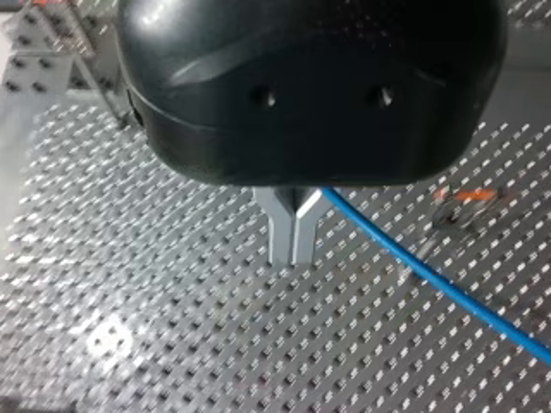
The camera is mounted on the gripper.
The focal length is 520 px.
What's the distance to the spot at (298, 345) from the camera position?
I'd say 43.0 cm.
i need the depth for the spot at (469, 159)
Somewhere near 49.5 cm.
Need depth of the spot at (550, 18) from the camera.
55.9 cm, roughly.
Which is nearer to the camera, would you say: the spot at (291, 379) or the spot at (64, 207)?
The spot at (291, 379) is closer.
I need to know: is the spot at (97, 188) over 30 cm from the camera? Answer yes or no.
Yes
